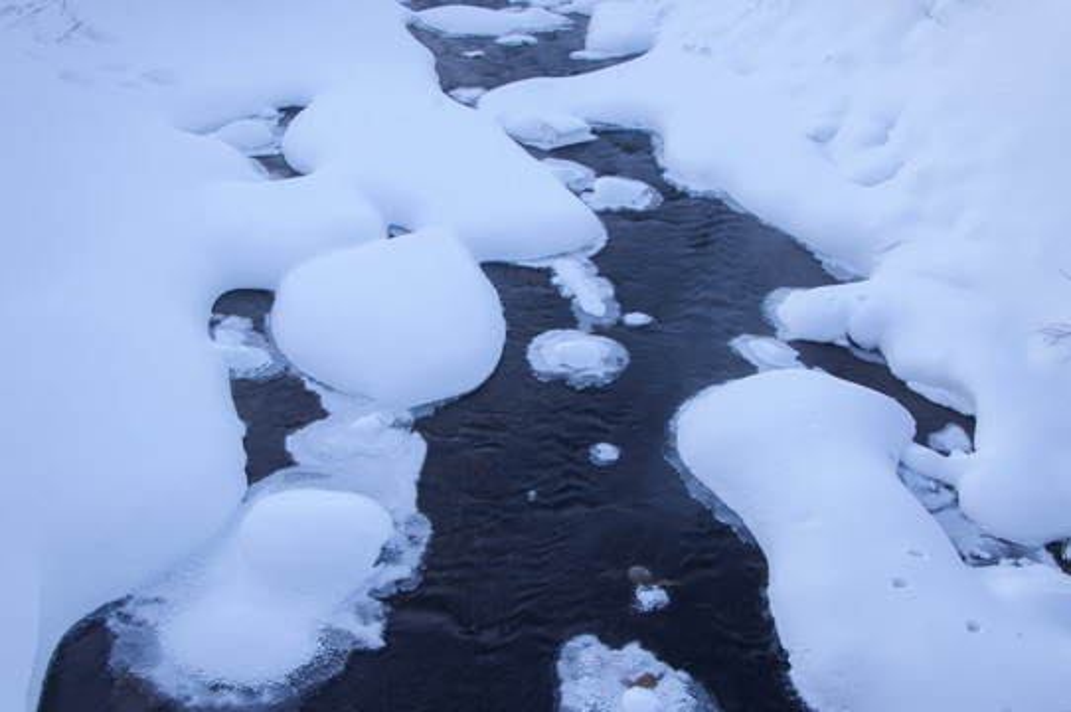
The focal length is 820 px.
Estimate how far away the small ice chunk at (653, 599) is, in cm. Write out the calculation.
Edge pixels: (632, 598), (670, 598)
Actual span: about 16.7 cm
Apparent span = 670 - 632 = 38 px
Distance from the camera = focal length * actual span / apparent span = 820 * 16.7 / 38 = 360.4 cm
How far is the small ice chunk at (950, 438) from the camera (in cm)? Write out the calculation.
Edge pixels: (927, 440), (972, 441)
Actual span: about 24.7 cm
Apparent span = sqrt((972 - 927)^2 + (441 - 440)^2) = 45 px
Distance from the camera = focal length * actual span / apparent span = 820 * 24.7 / 45 = 450.1 cm
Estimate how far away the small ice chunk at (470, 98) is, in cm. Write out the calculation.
Edge pixels: (448, 92), (487, 93)
Actual span: about 38.4 cm
Apparent span = sqrt((487 - 448)^2 + (93 - 92)^2) = 39 px
Distance from the camera = focal length * actual span / apparent span = 820 * 38.4 / 39 = 807.4 cm
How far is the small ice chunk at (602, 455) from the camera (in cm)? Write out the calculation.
Edge pixels: (588, 454), (621, 454)
Actual span: about 17.4 cm
Apparent span = 621 - 588 = 33 px
Distance from the camera = focal length * actual span / apparent span = 820 * 17.4 / 33 = 432.4 cm
